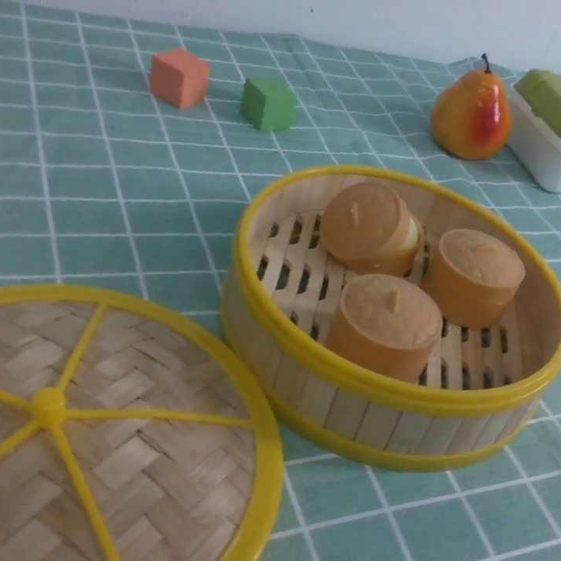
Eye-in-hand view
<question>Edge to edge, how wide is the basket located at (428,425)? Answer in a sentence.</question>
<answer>Edge to edge, the basket located at (428,425) spans 19.3 cm.</answer>
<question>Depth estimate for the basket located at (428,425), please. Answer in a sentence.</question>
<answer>The camera is separated from the basket located at (428,425) by 36.9 cm.</answer>
